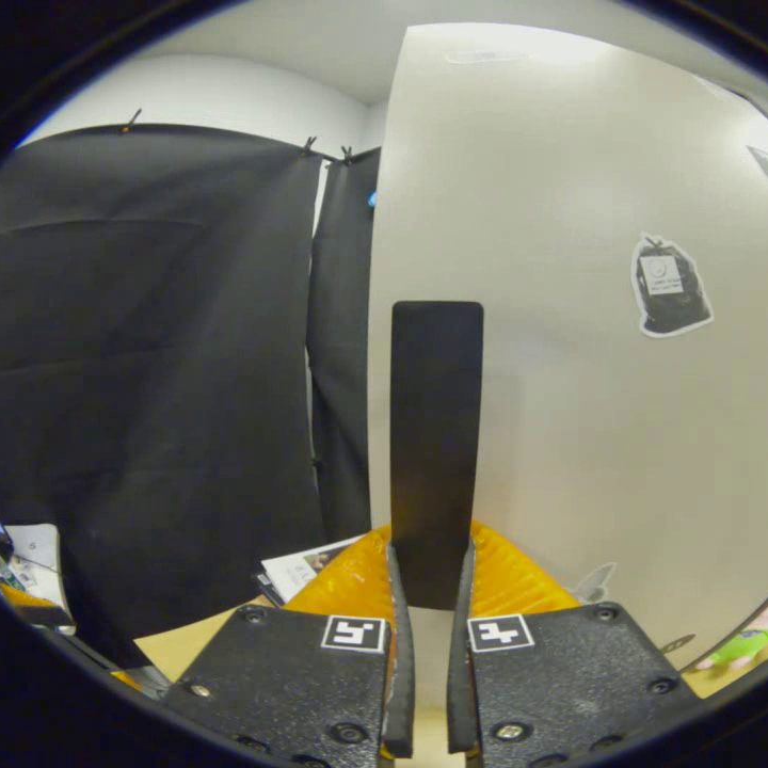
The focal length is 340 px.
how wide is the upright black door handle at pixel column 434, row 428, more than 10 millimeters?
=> Yes
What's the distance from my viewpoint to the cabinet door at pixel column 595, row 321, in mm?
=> 132 millimeters
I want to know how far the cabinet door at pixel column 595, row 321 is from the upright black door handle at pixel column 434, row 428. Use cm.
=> 8.6 centimeters
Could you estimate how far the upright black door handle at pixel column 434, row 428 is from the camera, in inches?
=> 4.5 inches
